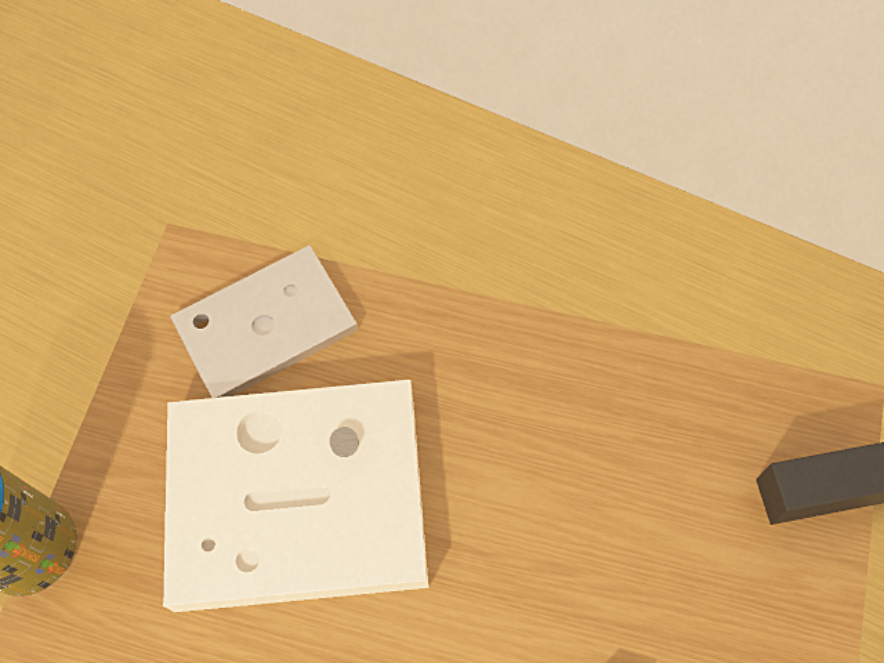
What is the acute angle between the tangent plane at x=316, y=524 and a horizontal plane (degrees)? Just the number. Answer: 0
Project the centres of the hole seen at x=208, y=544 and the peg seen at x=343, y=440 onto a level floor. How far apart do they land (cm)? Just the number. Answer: 10.8
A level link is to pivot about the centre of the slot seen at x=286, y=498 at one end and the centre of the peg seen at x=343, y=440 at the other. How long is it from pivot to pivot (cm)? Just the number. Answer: 5.2
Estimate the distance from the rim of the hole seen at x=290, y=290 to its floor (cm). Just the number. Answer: 0.3
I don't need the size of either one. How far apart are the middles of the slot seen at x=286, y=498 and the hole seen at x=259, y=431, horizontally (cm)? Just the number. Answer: 5.0
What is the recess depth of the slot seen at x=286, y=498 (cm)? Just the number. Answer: 0.6
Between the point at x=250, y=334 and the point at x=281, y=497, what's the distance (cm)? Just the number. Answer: 12.6
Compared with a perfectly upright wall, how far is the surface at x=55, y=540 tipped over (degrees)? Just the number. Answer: 0
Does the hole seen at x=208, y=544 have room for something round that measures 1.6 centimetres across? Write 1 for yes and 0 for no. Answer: 0
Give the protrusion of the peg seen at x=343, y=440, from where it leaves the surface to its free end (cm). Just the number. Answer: 0.7
